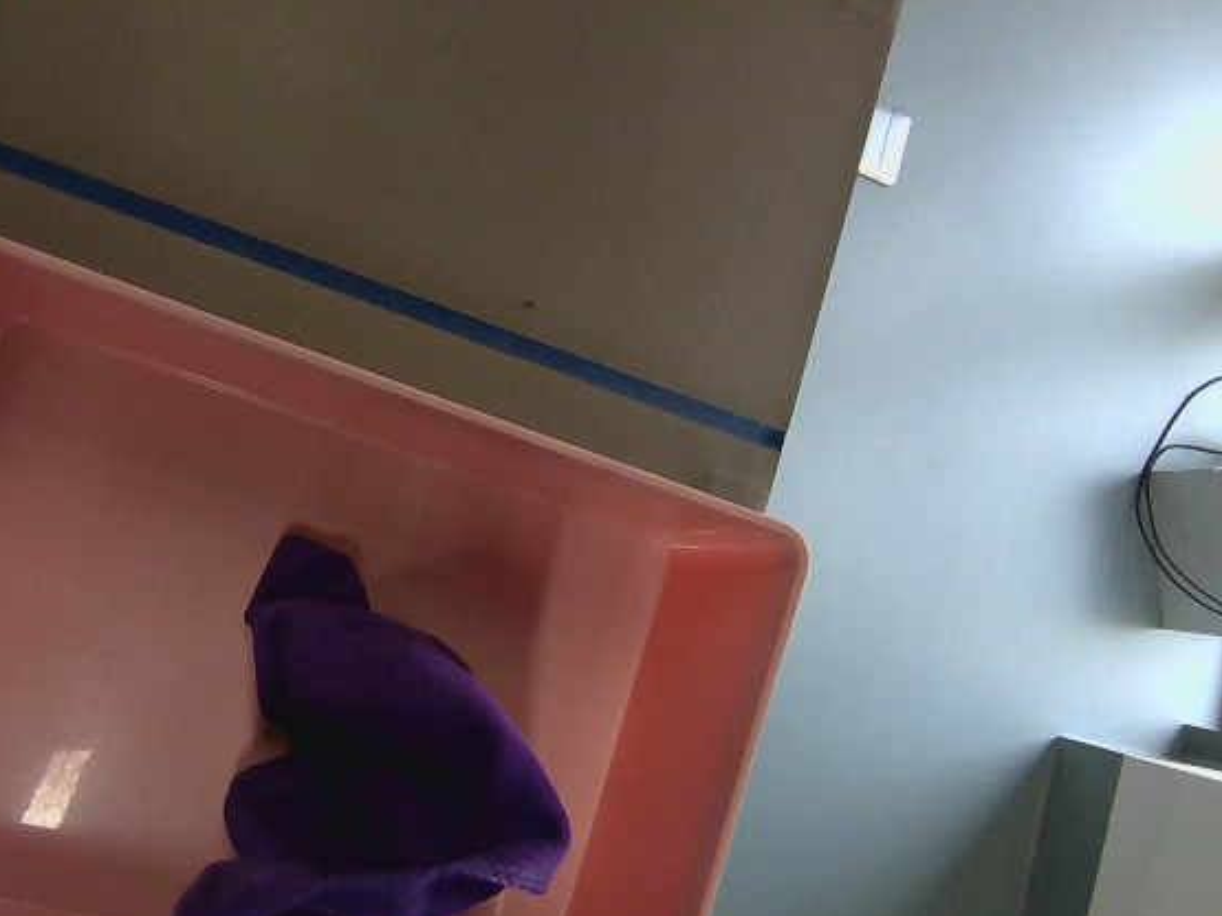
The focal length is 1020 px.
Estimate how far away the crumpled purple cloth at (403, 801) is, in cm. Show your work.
Physical span ≈ 14.2 cm
Endpoints: (252, 766), (569, 841)
Apparent span = √((569 − 252)² + (841 − 766)²) = 326 px
Distance from the camera = focal length × physical span ÷ apparent span = 1020 × 14.2 ÷ 326 = 44.4 cm
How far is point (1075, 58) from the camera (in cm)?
148.6
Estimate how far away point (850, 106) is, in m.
0.509
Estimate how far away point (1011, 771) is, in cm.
145.4
